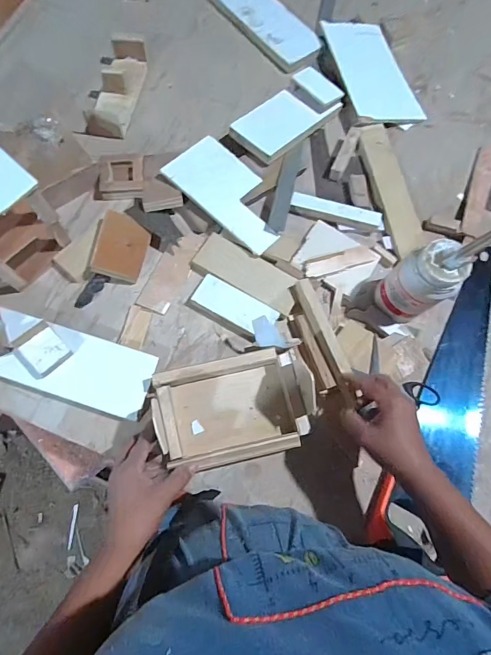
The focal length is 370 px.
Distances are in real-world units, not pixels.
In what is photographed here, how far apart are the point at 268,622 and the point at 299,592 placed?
0.094 ft

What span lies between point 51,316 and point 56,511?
2.879 ft

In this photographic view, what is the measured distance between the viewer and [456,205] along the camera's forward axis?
67.7 cm

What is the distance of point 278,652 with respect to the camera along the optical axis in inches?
7.80

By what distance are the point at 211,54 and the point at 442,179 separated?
514 mm

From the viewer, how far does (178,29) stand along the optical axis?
0.79 meters

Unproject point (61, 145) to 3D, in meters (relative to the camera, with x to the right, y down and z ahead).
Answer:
(-0.307, -0.302, 0.613)

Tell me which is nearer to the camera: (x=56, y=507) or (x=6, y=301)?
(x=6, y=301)

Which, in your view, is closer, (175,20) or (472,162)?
(472,162)

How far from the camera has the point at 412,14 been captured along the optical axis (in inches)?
34.13

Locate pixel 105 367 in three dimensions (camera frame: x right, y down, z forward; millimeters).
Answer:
(-204, 58, 527)

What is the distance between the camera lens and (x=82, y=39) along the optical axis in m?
0.75

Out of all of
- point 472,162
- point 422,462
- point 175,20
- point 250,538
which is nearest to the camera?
point 250,538

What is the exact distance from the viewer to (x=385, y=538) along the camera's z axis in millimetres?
473

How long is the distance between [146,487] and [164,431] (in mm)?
82

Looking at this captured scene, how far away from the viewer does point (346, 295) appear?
1.953 ft

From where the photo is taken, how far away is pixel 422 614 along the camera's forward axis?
216 millimetres

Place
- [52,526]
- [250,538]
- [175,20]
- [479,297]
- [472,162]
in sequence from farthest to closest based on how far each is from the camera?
[52,526]
[175,20]
[472,162]
[479,297]
[250,538]

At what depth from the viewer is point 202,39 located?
0.78 metres

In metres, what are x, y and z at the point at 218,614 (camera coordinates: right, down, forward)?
(-0.017, 0.177, 0.224)

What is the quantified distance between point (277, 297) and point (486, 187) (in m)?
0.44

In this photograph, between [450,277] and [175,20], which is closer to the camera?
[450,277]

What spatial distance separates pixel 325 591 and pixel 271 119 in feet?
2.26
